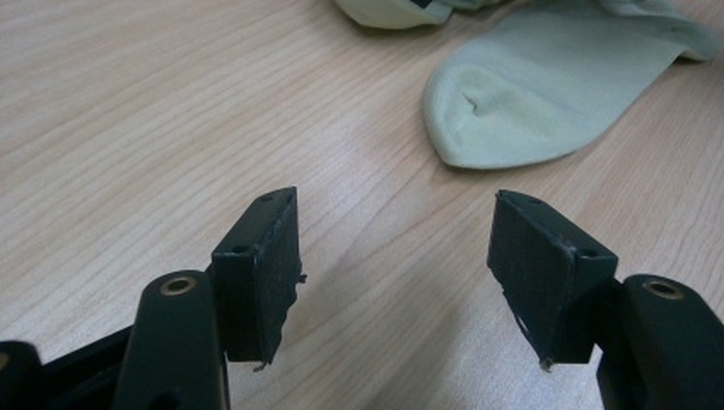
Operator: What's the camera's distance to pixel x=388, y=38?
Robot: Close to 7.5 in.
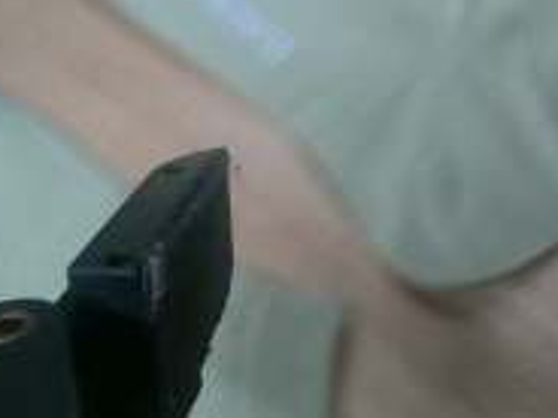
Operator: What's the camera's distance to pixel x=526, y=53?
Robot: Close to 6.1 in.
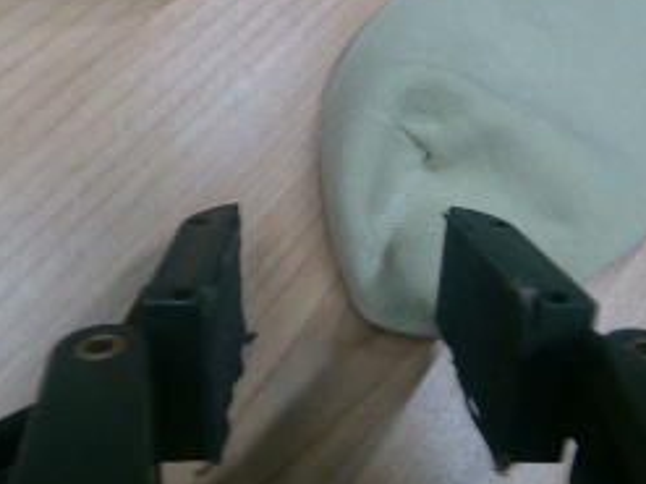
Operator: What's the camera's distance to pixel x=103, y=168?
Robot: Close to 4.5 in.
